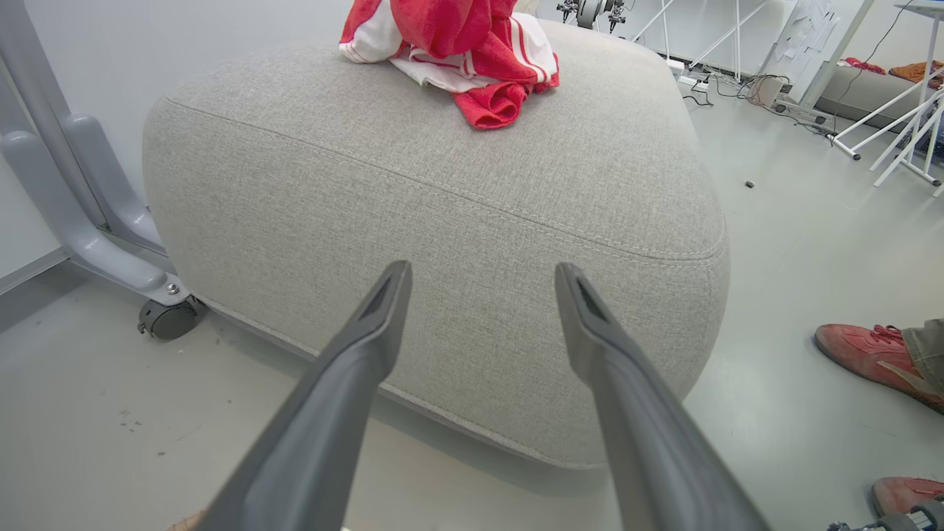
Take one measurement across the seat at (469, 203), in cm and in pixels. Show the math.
Physical size: about 47.2 cm
Edge pixels: (187, 82), (723, 313)
Size in pixels = sqrt((723 - 187)^2 + (313 - 82)^2) = 584 px
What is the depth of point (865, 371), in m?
0.61
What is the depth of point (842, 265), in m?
0.92
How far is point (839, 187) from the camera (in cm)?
138.5
